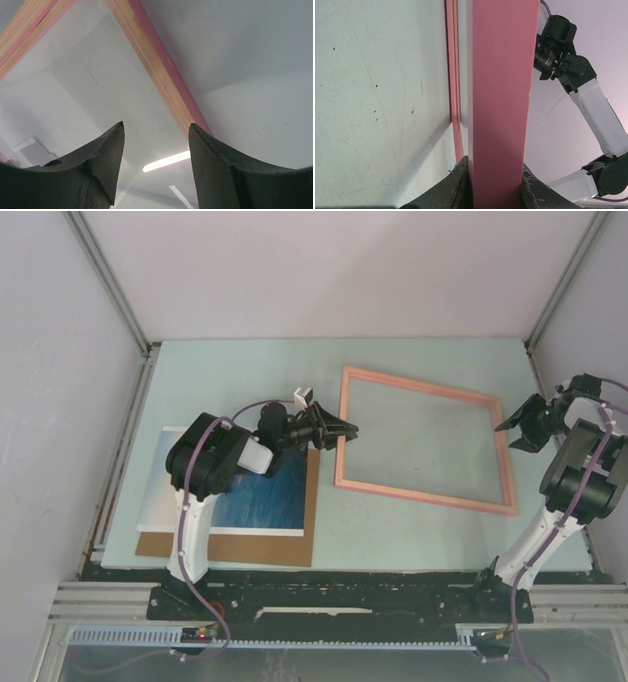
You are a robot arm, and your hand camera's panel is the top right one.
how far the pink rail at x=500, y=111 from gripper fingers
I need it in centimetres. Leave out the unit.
7
